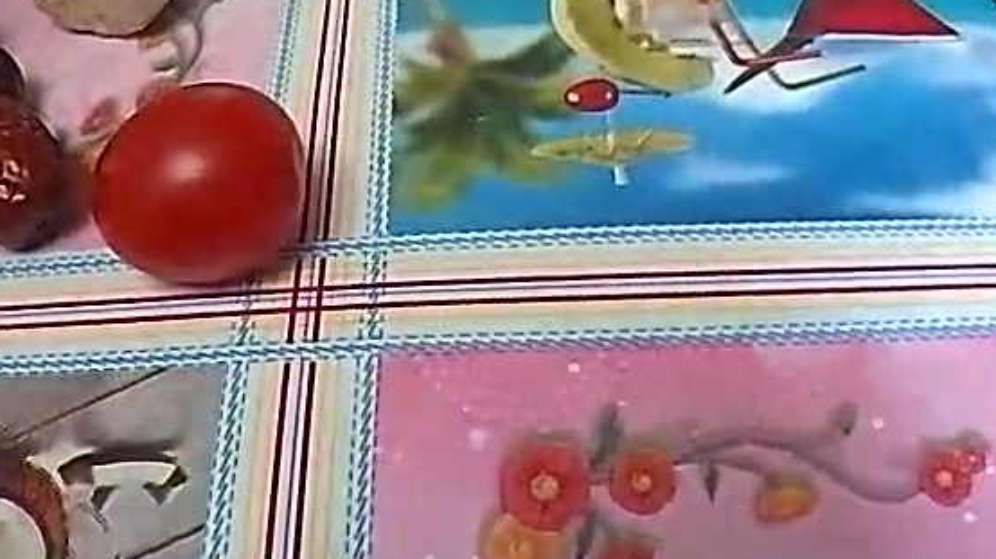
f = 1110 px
Width-wise, the red tomato at (195,186) comes in at 31 millimeters.
The dark purple fruit at (6,177) sits 172 millimeters from the camera.
